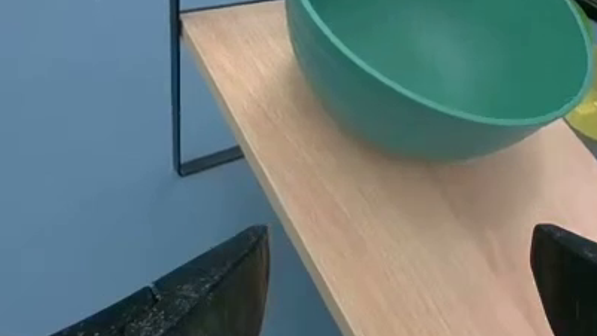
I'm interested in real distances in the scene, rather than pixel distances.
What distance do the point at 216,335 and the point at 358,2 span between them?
0.230 meters

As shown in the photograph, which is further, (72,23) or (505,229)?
(72,23)

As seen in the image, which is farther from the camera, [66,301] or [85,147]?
[85,147]

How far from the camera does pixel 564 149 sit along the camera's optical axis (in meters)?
0.279

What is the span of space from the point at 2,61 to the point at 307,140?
0.939ft

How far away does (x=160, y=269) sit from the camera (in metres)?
0.339

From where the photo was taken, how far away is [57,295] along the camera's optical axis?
12.53 inches

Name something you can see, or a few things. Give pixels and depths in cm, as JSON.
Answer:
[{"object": "light-wood shelf", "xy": [444, 280], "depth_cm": 21.5}, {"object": "large teal bowl", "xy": [429, 27], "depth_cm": 28.0}]

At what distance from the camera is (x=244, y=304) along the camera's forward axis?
9.0 cm

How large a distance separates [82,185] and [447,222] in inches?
10.12

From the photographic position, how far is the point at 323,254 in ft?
0.687

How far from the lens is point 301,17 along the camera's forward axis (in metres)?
0.188

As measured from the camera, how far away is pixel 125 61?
1.384 feet

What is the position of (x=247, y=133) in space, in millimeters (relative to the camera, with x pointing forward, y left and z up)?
(234, 23, 17)

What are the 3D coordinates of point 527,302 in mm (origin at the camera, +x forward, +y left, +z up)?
(218, -109, -64)

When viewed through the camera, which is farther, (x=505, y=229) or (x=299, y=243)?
(x=505, y=229)

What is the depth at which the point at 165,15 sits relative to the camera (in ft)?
1.507
